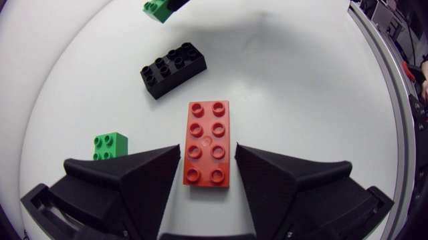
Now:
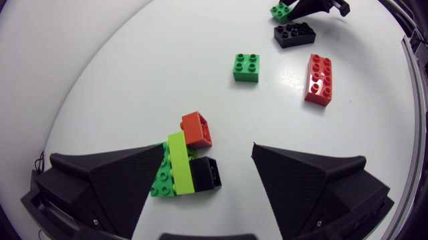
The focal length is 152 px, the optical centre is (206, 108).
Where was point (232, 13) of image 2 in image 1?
[111, 57]
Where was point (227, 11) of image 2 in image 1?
[107, 56]
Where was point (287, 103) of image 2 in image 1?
hidden
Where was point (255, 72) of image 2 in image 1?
hidden
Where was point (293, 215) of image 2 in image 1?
on the gripper
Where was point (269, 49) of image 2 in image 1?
[140, 106]
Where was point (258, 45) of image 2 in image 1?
[128, 103]
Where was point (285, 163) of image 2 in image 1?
on the gripper
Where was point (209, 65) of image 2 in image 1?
[86, 146]
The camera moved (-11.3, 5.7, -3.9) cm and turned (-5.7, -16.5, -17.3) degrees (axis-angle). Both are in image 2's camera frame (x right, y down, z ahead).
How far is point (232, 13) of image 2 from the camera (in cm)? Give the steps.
Same point in image 1: (111, 57)
Lens distortion: too large to triangulate
Depth ≈ 26.7 cm
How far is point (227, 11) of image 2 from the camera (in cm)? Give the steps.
Same point in image 1: (107, 56)
Lens distortion: too large to triangulate
Depth ≈ 27.3 cm
